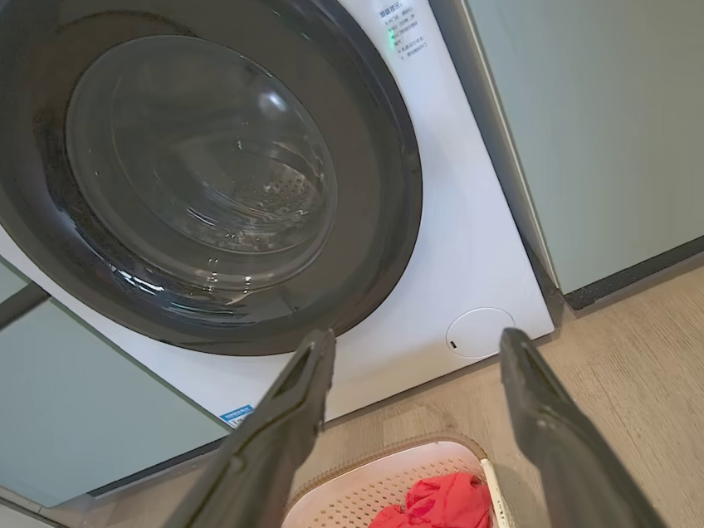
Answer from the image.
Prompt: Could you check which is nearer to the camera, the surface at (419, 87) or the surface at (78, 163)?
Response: surface at (419, 87)

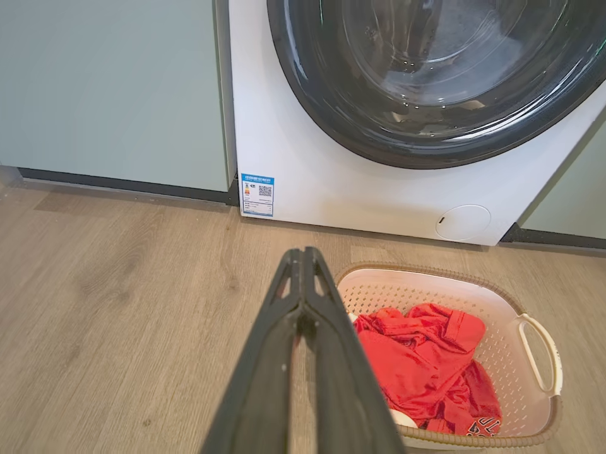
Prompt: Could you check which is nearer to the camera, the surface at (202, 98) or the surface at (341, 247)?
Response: surface at (202, 98)

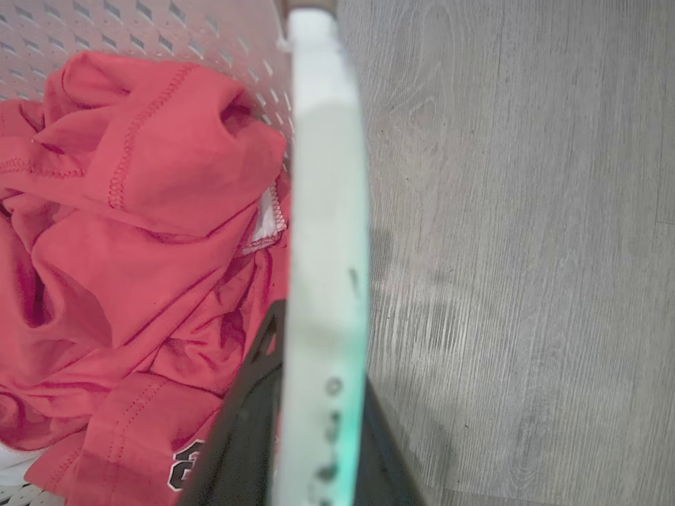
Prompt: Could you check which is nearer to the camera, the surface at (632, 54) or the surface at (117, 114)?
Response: surface at (117, 114)

